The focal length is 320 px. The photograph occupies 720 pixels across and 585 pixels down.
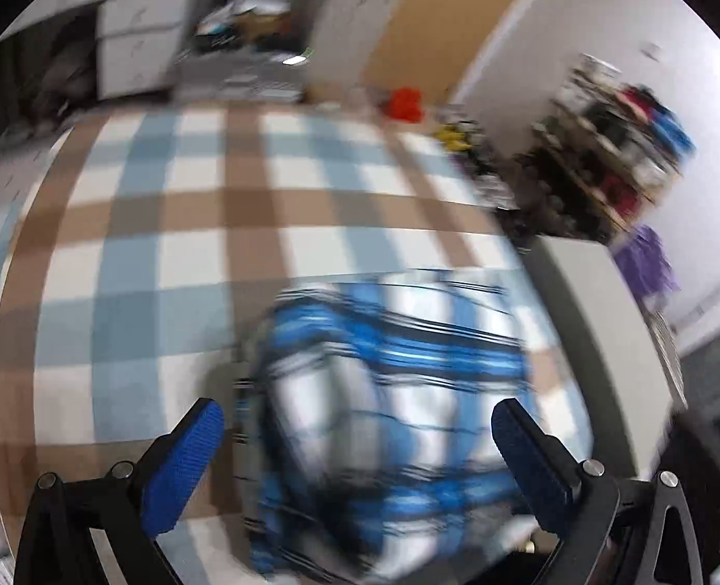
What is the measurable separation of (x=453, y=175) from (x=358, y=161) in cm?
18.2

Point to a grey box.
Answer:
(611, 347)

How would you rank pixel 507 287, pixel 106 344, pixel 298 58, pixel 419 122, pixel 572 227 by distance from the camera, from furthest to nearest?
pixel 419 122, pixel 572 227, pixel 298 58, pixel 507 287, pixel 106 344

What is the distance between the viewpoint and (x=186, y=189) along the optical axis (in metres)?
0.29

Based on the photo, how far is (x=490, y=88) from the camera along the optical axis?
1.59 meters

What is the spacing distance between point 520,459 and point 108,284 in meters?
0.30

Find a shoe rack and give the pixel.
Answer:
[616,150]

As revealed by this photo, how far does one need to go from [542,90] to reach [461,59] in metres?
0.58

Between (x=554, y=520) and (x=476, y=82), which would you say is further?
(x=476, y=82)

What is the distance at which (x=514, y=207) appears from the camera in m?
1.21

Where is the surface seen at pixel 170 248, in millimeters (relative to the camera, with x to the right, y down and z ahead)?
(-170, -42, 249)

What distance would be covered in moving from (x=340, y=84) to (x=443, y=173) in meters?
0.98

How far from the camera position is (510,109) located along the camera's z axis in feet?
4.95

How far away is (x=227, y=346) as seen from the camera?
228 mm

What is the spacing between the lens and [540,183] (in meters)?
1.25

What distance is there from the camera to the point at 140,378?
188mm

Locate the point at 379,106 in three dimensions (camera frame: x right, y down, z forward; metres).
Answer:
(0.104, -0.990, 1.488)

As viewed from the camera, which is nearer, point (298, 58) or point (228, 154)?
point (228, 154)

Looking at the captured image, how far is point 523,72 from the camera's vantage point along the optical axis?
1.36 meters
